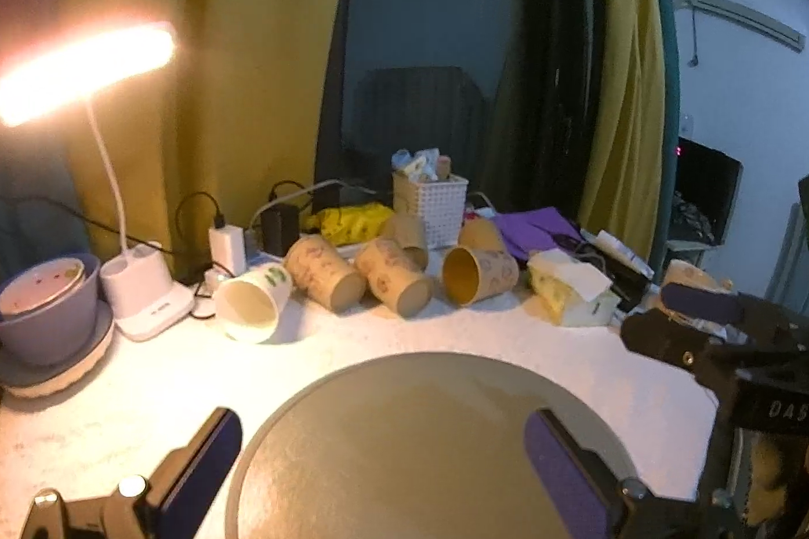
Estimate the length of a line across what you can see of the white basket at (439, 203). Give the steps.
Actual size ≈ 11.6 cm
Edge pixels: (394, 209), (464, 212)
Size in pixels = √((464 − 394)² + (212 − 209)²) = 70 px
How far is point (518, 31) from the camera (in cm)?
81.6
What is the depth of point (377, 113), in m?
0.626
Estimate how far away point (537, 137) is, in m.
0.983
